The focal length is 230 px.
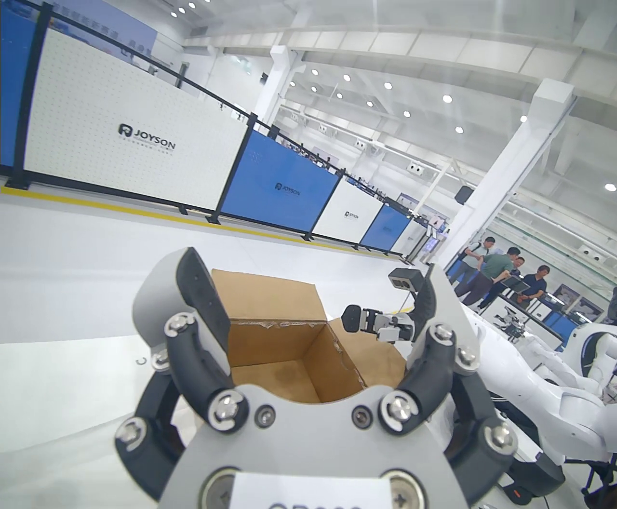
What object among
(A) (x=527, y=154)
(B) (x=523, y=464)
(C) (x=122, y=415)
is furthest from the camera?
(A) (x=527, y=154)

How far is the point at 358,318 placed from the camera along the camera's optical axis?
0.480 metres

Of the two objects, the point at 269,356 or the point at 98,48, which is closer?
the point at 269,356

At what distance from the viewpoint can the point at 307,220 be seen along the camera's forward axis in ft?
11.188

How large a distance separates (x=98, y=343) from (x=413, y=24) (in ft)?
32.960

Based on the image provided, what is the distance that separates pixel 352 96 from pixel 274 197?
328.40 inches

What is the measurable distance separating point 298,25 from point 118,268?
1049.7cm

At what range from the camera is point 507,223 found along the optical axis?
7.878 m

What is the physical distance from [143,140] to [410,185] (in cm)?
850.8

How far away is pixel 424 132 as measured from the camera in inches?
336.49

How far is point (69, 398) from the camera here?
1.131 feet

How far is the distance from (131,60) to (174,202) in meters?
1.118

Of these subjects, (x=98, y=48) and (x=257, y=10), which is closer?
(x=98, y=48)

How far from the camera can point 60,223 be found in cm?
138.9

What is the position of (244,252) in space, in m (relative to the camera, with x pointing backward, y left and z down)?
(-2.295, 0.688, -0.026)

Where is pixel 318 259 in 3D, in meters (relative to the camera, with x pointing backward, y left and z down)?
(-3.169, -0.068, 0.058)

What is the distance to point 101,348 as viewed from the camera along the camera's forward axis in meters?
0.434

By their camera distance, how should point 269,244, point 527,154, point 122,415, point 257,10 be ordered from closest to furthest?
point 122,415
point 269,244
point 527,154
point 257,10

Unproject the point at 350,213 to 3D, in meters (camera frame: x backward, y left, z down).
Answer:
(-3.893, -0.619, -0.702)

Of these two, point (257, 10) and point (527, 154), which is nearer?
point (527, 154)

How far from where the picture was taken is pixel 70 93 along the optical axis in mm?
1364

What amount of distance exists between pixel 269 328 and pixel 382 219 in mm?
4413

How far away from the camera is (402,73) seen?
24.692 feet
